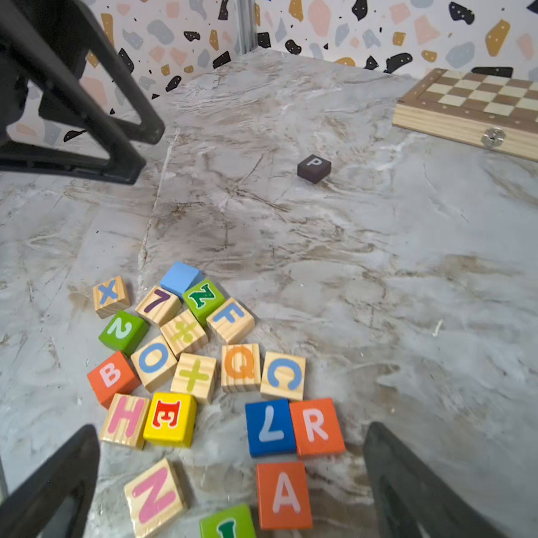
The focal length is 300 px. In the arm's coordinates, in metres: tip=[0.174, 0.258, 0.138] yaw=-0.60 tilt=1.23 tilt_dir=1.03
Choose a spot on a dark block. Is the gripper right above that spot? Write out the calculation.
Dark block: pixel (315, 167)
Going straight down, the gripper lands at: (261, 500)
Offset right in the picture ≈ 0.083 m
Offset up in the picture ≈ 0.306 m
Picture right, in the arm's axes = (cos(yaw), sin(yaw)) = (cos(-0.60), sin(-0.60)) = (0.825, -0.565)
Picture up, in the arm's axes = (-sin(yaw), cos(yaw)) = (0.565, 0.825)
Move = offset right × picture right + offset up × picture up = 0.083 × (0.825, -0.565) + 0.306 × (0.565, 0.825) = (0.241, 0.206) m
Target = tip + move = (0.174, 0.258) + (0.241, 0.206) = (0.415, 0.464) m
Distance to move = √(0.241² + 0.206²) = 0.317 m
Lined up (within 0.02 m)? 0.317 ≥ 0.02, so no
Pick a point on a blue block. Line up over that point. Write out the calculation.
Blue block: pixel (267, 417)
Going straight down, the gripper lands at: (261, 500)
Offset right in the picture ≈ 0.006 m
Offset up in the picture ≈ 0.042 m
Picture right, in the arm's axes = (cos(yaw), sin(yaw)) = (cos(-0.60), sin(-0.60)) = (0.825, -0.565)
Picture up, in the arm's axes = (-sin(yaw), cos(yaw)) = (0.565, 0.825)
Move = offset right × picture right + offset up × picture up = 0.006 × (0.825, -0.565) + 0.042 × (0.565, 0.825) = (0.029, 0.031) m
Target = tip + move = (0.174, 0.258) + (0.029, 0.031) = (0.203, 0.289) m
Distance to move = √(0.029² + 0.031²) = 0.042 m
Lined up already (within 0.02 m)? 0.042 ≥ 0.02, so no
